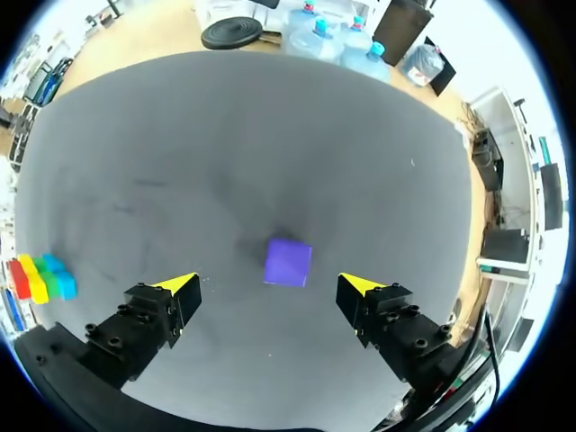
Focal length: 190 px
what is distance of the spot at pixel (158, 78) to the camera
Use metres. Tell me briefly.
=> Roughly 0.167 meters from the viewpoint.
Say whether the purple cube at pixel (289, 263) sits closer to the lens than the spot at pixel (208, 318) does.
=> yep
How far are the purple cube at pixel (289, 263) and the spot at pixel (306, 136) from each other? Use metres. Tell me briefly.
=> About 0.113 meters, straight-line.
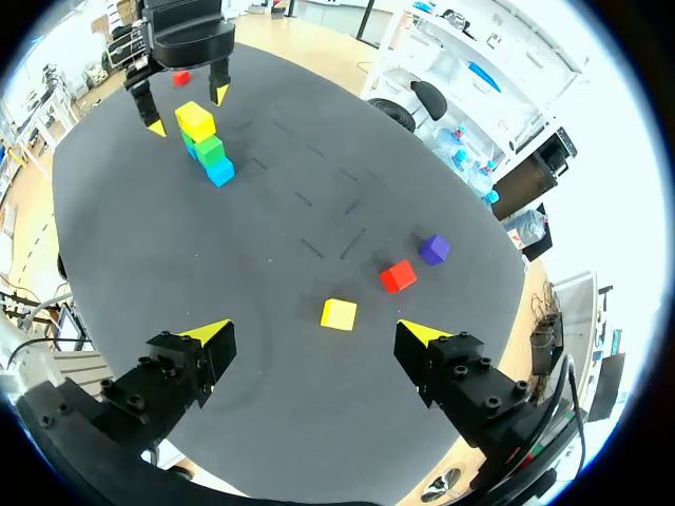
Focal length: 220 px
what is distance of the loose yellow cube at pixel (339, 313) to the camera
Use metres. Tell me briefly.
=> Roughly 0.230 meters from the viewpoint.
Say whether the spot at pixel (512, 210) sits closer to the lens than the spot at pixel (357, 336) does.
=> nope
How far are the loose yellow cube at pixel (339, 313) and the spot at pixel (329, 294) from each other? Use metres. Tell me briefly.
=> About 0.040 meters, straight-line.
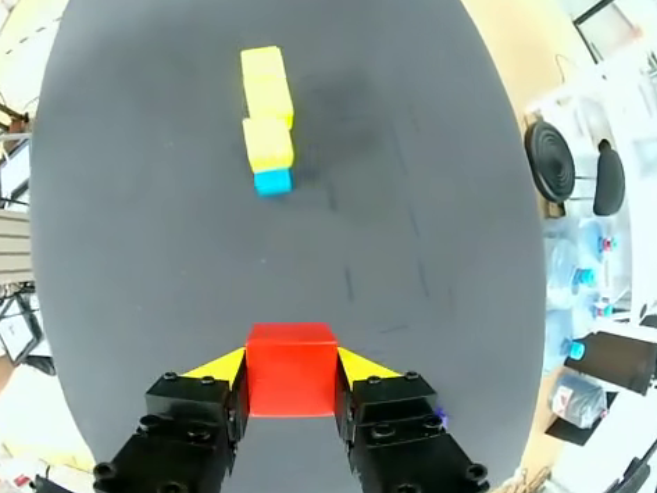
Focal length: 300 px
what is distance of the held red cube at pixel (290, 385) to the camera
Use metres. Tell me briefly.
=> Roughly 0.096 meters from the viewpoint.
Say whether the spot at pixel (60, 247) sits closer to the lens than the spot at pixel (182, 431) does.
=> nope
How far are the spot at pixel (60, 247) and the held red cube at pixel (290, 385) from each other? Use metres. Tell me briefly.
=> About 0.335 meters, straight-line.
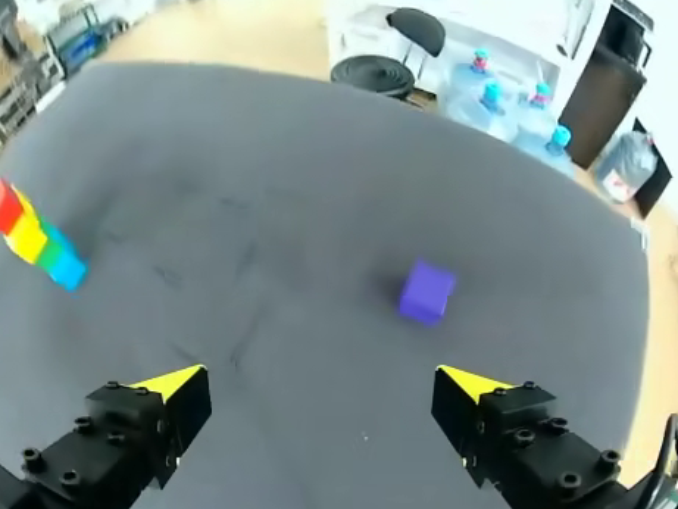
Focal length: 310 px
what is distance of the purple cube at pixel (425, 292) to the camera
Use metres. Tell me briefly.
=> Roughly 0.197 meters from the viewpoint.
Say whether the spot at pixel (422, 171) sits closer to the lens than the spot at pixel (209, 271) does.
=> nope
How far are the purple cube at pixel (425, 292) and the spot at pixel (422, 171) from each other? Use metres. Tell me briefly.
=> About 0.136 meters, straight-line.
